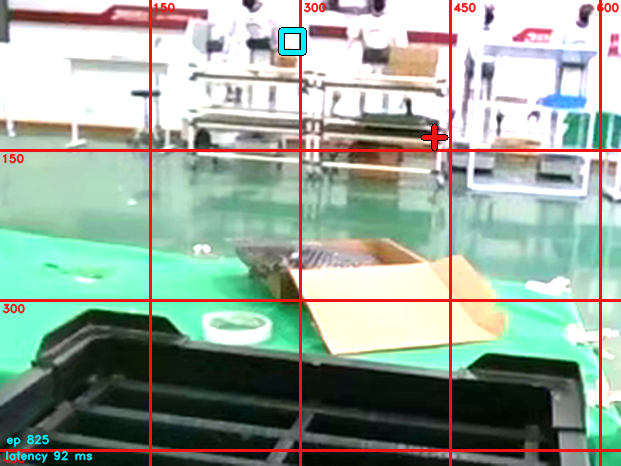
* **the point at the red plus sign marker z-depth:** 598 cm
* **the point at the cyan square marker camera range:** 625 cm
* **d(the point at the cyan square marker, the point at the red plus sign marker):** 127 cm
